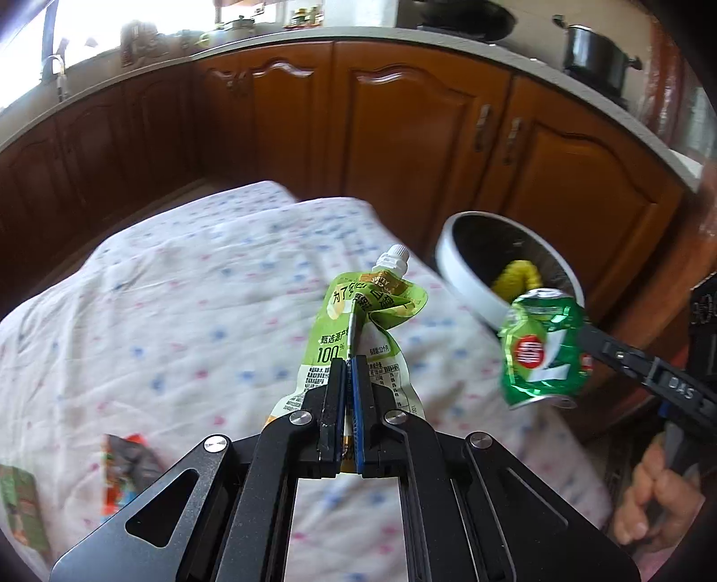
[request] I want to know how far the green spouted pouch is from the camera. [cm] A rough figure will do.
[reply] 14 cm
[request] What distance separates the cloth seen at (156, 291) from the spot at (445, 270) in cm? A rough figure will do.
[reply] 30 cm
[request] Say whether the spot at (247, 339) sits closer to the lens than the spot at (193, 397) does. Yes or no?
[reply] no
